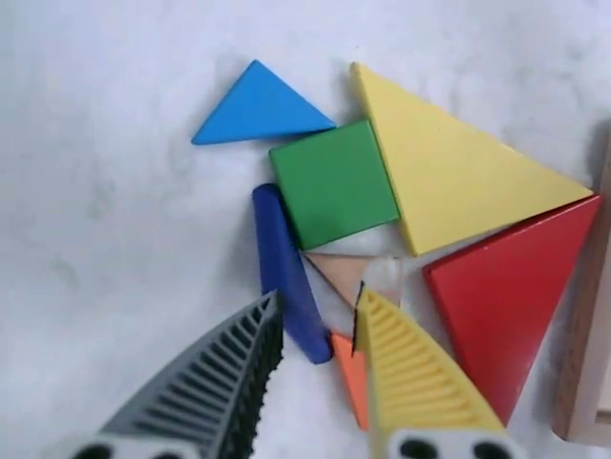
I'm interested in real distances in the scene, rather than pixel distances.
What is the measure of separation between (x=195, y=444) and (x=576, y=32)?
0.581ft

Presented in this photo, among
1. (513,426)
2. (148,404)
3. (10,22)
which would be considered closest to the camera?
(148,404)

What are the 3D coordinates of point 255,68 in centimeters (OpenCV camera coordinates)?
(-1.6, -5.1, 13.7)

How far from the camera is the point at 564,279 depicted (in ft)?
0.506

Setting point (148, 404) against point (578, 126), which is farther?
point (578, 126)

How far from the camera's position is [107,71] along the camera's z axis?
14.2 centimetres

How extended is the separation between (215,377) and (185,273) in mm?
63

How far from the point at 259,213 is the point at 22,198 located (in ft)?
0.256

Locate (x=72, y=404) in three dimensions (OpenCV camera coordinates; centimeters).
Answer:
(-7.9, 5.9, 14.7)

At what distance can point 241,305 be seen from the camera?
5.92 inches

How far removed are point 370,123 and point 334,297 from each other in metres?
0.061

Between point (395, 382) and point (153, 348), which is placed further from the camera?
point (153, 348)

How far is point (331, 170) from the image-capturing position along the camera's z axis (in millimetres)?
142

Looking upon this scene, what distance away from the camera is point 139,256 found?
0.147 metres

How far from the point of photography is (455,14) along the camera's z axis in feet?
0.493

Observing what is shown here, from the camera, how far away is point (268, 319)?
4.38 inches

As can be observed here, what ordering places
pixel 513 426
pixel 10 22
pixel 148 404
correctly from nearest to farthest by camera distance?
1. pixel 148 404
2. pixel 10 22
3. pixel 513 426

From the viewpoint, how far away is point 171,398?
0.086 m

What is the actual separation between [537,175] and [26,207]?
17.4cm

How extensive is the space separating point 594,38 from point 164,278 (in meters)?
0.175

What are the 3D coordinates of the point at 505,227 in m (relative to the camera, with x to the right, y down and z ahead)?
(0.072, -0.001, 0.156)

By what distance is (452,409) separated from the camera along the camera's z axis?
0.281 ft
